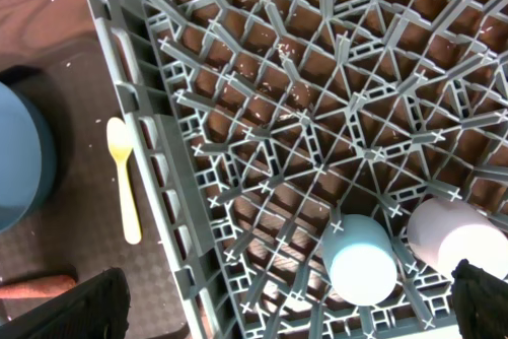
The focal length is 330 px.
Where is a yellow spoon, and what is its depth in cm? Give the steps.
Pixel: (119, 140)
Edges: (115, 118), (136, 242)
Size in pixels = sqrt((136 - 115)**2 + (242 - 118)**2) = 126 px
Actual size ~ 15.9 cm
Distance = focal length * actual size / size in pixels = 330 * 15.9 / 126 = 41.6 cm
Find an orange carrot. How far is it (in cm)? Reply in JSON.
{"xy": [51, 286], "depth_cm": 42.8}
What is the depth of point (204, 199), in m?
0.399
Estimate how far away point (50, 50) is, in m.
0.427
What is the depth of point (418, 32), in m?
0.358
